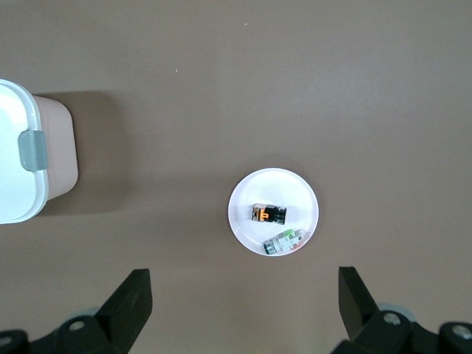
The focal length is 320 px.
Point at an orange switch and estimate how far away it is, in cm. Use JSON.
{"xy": [270, 213], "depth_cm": 63.0}
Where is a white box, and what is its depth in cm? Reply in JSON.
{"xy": [15, 197], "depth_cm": 51.8}
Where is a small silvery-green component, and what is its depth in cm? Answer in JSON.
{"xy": [284, 244], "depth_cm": 64.3}
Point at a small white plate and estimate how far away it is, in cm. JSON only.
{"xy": [302, 199], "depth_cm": 66.0}
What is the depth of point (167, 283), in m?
0.690
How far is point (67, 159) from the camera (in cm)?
62.1
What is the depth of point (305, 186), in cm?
65.1
